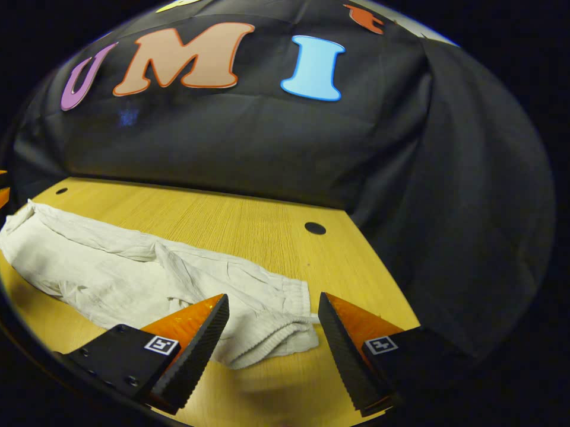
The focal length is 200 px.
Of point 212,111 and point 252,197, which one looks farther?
point 252,197

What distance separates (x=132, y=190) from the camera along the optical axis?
0.44m

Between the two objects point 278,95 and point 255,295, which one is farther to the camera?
point 278,95

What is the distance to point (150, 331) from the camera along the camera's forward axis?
0.06 m

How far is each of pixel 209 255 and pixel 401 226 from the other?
0.62 metres

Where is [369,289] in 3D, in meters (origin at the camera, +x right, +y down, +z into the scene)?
(0.148, 0.146, 0.281)

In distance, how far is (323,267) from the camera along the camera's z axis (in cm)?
31.7

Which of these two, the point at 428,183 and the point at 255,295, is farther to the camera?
the point at 428,183

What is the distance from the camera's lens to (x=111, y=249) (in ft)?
0.65

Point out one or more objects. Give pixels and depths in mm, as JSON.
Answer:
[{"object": "trousers", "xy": [130, 273], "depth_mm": 182}]

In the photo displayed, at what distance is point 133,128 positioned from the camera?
365 mm

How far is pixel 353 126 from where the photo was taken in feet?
1.49

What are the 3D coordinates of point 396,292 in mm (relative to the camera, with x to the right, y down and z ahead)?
(209, 162, 278)

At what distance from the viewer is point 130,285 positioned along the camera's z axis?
0.16 m

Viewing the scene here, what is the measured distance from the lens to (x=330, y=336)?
0.10m

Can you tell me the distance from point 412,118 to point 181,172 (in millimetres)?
763

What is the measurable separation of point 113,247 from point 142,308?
0.14 m
